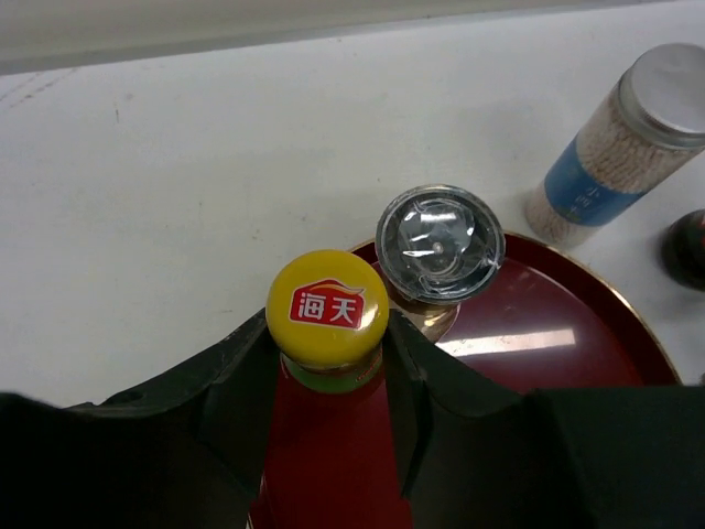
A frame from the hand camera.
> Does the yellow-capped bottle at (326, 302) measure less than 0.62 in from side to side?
Nope.
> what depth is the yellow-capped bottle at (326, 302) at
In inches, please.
Roughly 5 in.
